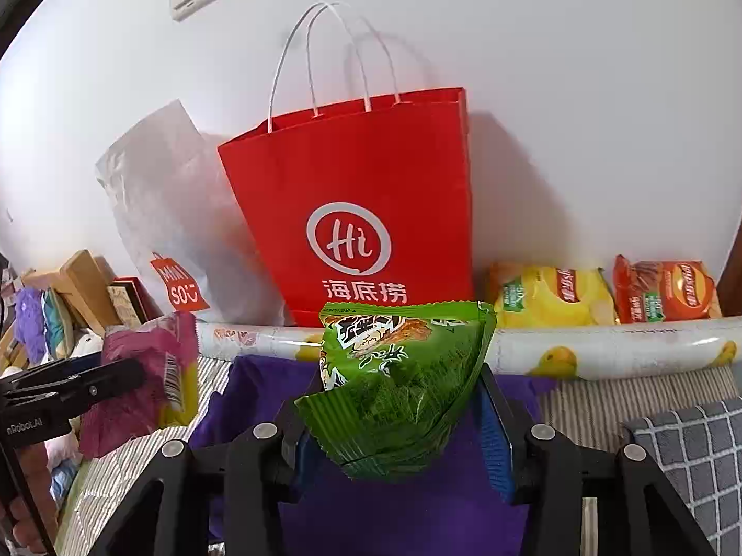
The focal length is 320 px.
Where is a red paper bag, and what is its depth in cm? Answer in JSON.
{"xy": [367, 204], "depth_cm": 26.8}
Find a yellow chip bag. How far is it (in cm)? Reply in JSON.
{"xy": [550, 296], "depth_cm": 34.9}
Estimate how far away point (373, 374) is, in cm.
8.3
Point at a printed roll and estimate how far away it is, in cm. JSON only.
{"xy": [607, 350], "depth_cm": 27.0}
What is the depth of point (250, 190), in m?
0.28
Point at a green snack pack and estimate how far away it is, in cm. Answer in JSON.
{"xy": [398, 392], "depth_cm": 8.2}
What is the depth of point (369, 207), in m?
0.27
